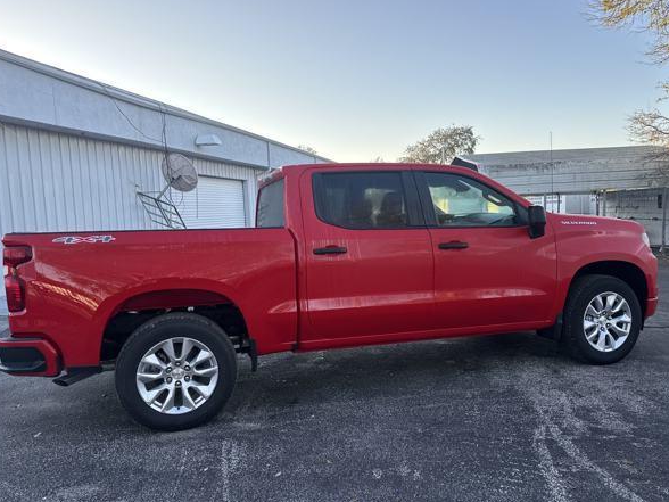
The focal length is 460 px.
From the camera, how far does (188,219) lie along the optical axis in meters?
13.2

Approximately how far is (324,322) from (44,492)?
210 cm

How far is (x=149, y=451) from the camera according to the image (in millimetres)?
3152

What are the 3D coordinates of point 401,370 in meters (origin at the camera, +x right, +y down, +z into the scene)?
(0.67, 1.20, 4.64)

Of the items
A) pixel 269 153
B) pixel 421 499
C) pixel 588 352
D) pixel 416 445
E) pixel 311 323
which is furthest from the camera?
pixel 269 153

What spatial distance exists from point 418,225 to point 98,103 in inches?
344

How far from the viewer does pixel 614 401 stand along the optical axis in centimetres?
373

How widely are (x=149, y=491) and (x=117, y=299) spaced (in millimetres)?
1295

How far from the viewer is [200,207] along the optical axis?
45.5 feet

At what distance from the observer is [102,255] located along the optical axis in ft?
10.6

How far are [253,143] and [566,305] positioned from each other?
535 inches

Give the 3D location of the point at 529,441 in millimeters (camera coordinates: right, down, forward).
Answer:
(1313, 1279, 3123)

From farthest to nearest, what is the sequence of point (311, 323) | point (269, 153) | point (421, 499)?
1. point (269, 153)
2. point (311, 323)
3. point (421, 499)

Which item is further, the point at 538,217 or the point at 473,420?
the point at 538,217

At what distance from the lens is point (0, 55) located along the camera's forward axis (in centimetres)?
789

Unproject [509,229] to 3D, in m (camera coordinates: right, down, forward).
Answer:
(1.59, -0.20, 4.21)

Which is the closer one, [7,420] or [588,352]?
[7,420]

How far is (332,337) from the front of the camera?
385 cm

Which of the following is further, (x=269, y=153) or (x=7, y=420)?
(x=269, y=153)

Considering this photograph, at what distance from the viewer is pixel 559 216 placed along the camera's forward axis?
4.43 metres

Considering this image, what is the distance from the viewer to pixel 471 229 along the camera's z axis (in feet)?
13.5

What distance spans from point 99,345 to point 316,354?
2.54 metres

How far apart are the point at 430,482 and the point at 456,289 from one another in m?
1.76
